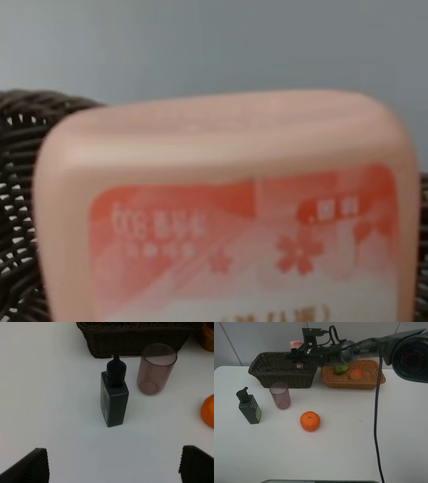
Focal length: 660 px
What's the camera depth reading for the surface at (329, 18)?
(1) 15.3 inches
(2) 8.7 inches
1
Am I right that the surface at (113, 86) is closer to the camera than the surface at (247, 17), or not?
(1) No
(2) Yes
1
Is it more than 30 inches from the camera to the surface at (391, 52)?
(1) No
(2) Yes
1
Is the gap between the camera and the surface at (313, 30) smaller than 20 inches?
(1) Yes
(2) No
1
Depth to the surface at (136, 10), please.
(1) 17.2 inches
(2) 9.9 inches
1
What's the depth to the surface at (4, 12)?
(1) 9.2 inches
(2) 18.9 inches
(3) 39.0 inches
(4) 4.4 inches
2
